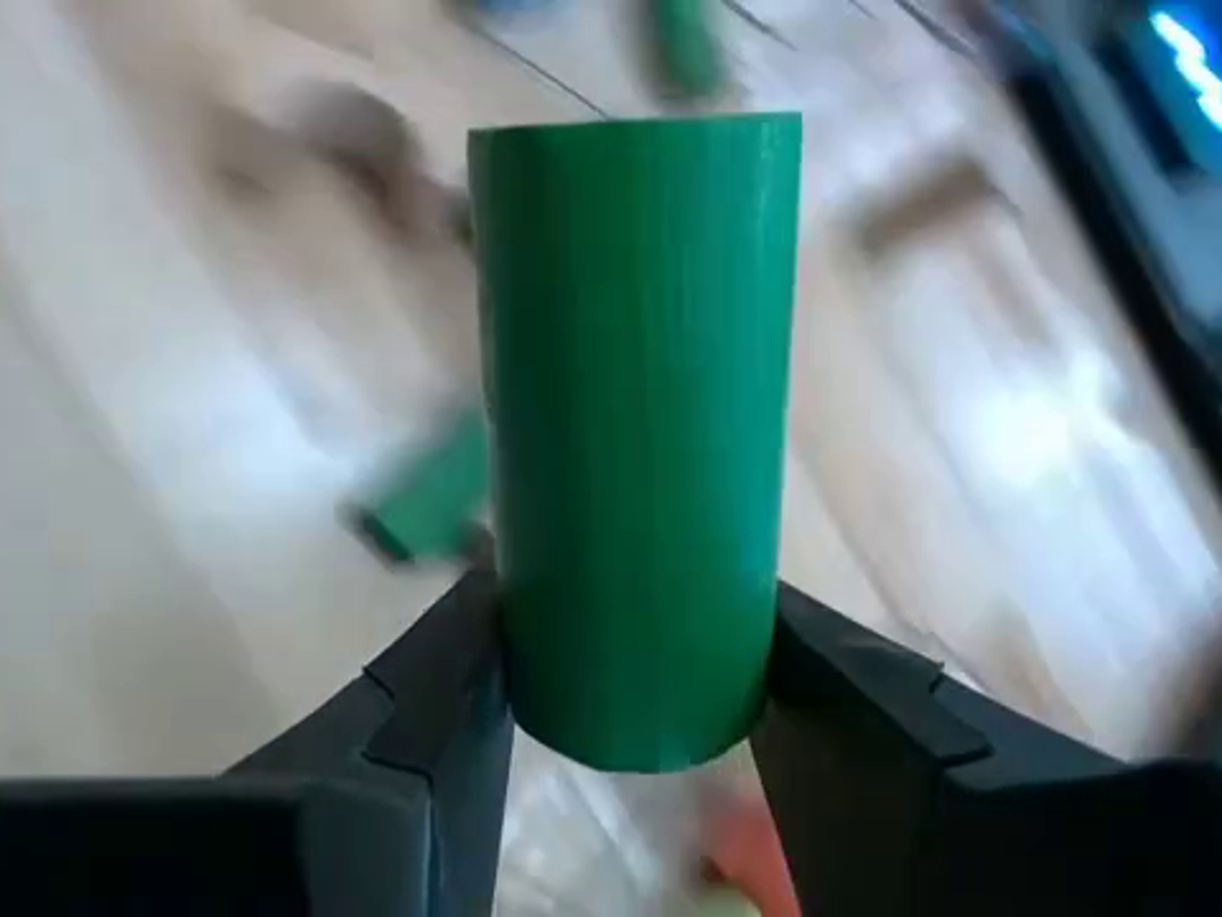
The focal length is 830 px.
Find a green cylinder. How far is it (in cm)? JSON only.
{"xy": [635, 212], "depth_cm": 6.7}
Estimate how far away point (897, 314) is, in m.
0.35
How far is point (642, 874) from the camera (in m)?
0.24
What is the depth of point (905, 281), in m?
0.35
